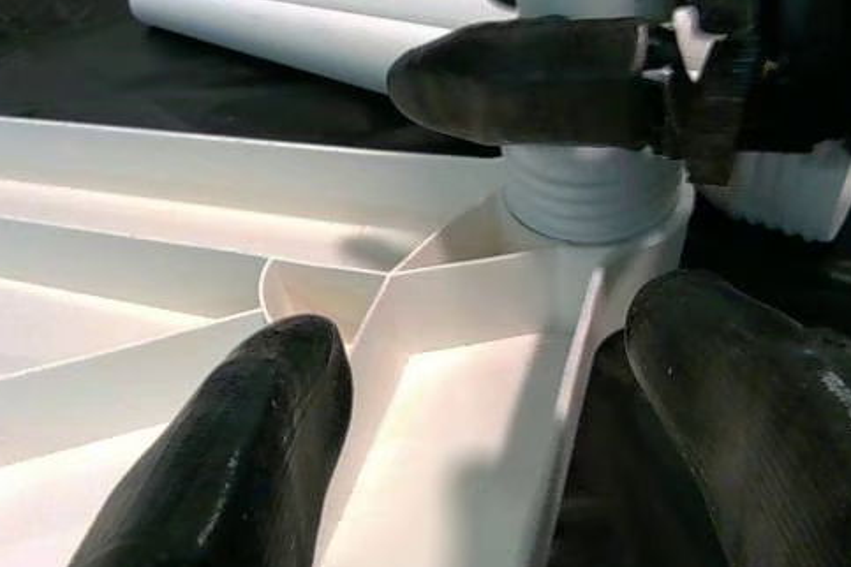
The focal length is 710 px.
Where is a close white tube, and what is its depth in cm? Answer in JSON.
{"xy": [346, 46], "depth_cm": 28.2}
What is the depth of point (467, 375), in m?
0.173
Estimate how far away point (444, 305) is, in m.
0.173
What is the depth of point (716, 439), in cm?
8.1
